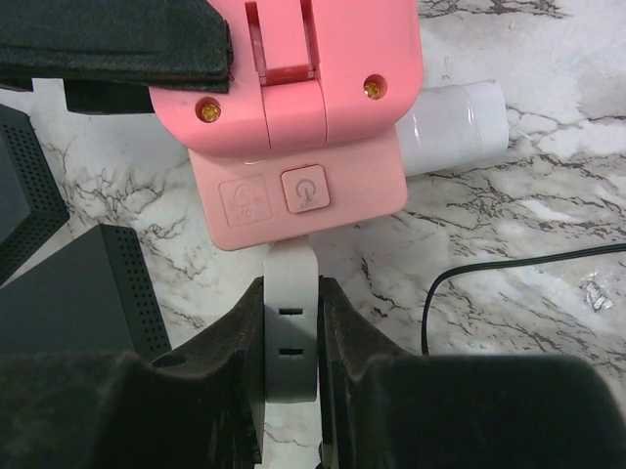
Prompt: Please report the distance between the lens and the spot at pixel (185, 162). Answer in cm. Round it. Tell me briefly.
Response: 22 centimeters from the camera.

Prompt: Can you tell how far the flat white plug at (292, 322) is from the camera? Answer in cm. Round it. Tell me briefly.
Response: Around 12 centimeters.

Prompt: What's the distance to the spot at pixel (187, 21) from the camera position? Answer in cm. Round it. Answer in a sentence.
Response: The depth is 8 centimeters.

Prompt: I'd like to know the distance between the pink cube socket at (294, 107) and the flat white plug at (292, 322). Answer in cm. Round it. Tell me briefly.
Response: Close to 6 centimeters.

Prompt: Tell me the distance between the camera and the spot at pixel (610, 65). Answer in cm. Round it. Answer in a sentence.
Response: That's 15 centimeters.

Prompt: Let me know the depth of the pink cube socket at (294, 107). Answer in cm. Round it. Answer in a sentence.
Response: It's roughly 9 centimeters from the lens.

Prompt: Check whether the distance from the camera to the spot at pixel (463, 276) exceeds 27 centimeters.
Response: no

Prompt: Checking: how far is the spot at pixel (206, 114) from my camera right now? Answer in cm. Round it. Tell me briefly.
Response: Depth: 9 centimeters.

